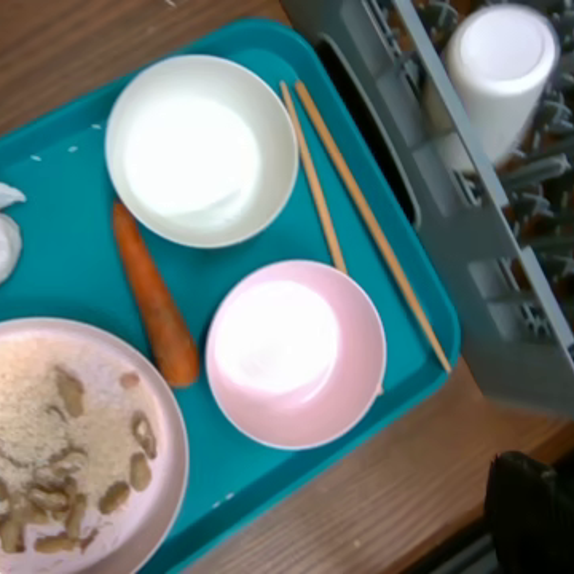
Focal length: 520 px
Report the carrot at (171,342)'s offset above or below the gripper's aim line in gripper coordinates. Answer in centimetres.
10.5 centimetres down
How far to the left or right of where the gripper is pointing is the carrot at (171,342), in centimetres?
4.6 centimetres left
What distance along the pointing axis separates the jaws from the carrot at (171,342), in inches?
8.4 inches
